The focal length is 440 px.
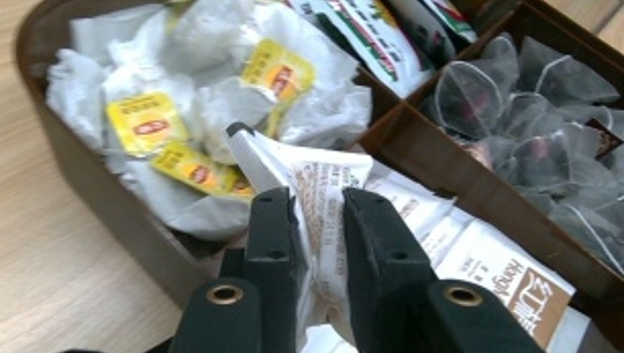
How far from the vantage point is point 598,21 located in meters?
0.41

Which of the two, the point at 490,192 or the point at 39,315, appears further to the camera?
the point at 490,192

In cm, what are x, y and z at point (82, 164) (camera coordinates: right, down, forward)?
(-8.5, -0.5, 15.7)

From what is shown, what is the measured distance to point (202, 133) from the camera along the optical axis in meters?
0.17

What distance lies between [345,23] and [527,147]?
0.352ft

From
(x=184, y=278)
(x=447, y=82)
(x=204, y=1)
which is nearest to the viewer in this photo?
(x=184, y=278)

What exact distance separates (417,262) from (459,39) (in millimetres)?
206

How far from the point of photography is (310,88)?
20.8 cm

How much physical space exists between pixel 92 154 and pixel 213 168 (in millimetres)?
51

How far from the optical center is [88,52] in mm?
195

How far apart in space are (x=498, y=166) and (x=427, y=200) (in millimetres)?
41

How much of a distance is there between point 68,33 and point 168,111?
53 mm

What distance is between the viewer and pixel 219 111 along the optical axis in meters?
0.17

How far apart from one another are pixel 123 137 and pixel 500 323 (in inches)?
6.31

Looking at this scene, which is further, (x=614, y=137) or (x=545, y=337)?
(x=614, y=137)

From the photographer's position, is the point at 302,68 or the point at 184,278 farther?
the point at 302,68

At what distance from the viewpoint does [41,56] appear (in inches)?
6.79

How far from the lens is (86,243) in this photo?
186 mm

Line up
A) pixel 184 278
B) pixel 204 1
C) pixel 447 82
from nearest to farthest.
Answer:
pixel 184 278
pixel 204 1
pixel 447 82

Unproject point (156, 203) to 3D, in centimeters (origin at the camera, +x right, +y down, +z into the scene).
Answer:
(-5.6, 0.9, 15.4)

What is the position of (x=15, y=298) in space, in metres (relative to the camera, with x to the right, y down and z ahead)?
(-0.120, 0.049, 0.166)

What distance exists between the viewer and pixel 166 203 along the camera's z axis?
0.16m

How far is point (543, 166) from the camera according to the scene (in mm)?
222
